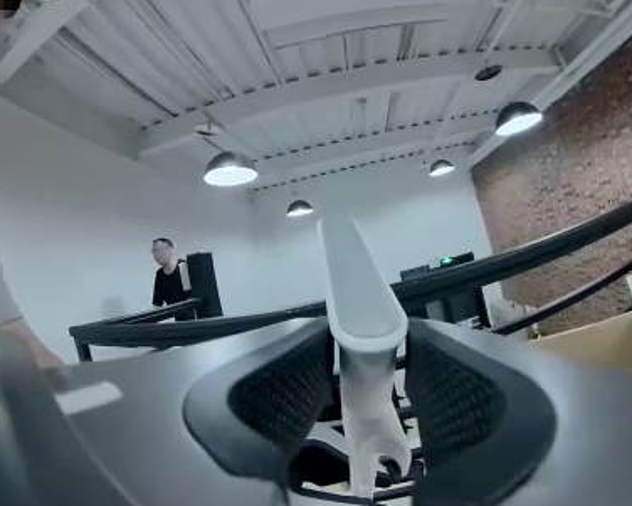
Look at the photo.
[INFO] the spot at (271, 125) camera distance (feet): 11
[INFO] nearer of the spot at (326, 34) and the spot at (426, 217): spot at (326, 34)
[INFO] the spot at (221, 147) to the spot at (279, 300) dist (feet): 12
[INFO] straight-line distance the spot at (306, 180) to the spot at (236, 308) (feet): 11
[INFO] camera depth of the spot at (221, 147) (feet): 13
